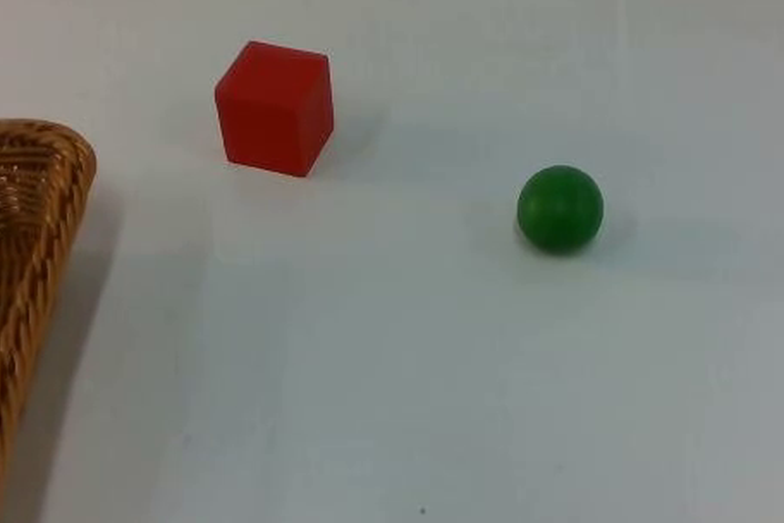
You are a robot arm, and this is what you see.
Please work out how wide the green ball located at (561, 209) is. I need it in centimetres. Just the number.
4.3
Estimate the distance that separates the green ball located at (561, 209) and the red cube located at (275, 107). I need it in centimetres. Just the number.
15.9
Checking: how far is the green ball located at (561, 209) from my camera right now in centimetres? Just the number.
51.3
From where this photo was taken, how far away is the red cube located at (275, 107) in centimetres? Just the number.
54.8
